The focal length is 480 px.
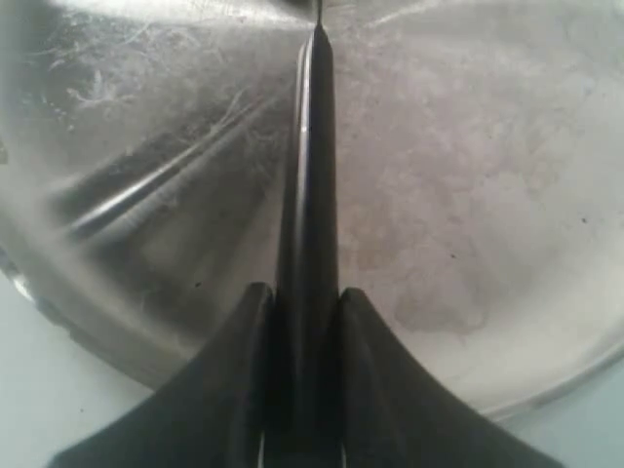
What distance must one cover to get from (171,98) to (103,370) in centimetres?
8.3

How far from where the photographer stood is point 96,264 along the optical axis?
135 mm

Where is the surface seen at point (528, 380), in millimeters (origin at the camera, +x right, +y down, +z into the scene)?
(60, 45, 133)

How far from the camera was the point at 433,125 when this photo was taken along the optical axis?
0.159 metres

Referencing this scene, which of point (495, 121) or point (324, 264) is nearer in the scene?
point (324, 264)

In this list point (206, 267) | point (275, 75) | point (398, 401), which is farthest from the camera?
point (275, 75)

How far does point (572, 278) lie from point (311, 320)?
8.5 cm

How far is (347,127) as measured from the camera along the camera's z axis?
6.16 inches

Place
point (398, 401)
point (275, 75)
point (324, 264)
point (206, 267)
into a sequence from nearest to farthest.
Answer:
point (398, 401)
point (324, 264)
point (206, 267)
point (275, 75)

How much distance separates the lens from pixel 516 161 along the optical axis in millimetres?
157

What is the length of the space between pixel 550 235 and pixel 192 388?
0.392ft

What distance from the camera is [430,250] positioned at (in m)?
0.144

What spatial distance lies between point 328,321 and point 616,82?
13.9cm

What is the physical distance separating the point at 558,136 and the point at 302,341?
114 millimetres

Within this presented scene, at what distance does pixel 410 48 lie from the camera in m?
0.169

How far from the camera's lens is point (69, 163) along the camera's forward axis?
0.144 m

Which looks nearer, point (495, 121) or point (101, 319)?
point (101, 319)

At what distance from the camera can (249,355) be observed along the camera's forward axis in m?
0.084

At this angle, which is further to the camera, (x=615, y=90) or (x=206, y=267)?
(x=615, y=90)

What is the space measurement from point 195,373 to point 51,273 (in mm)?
77

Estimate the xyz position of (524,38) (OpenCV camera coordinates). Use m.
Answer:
(0.076, -0.064, 0.174)

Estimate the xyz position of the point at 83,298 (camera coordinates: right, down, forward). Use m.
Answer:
(-0.062, 0.022, 0.132)

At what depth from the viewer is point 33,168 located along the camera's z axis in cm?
14.3
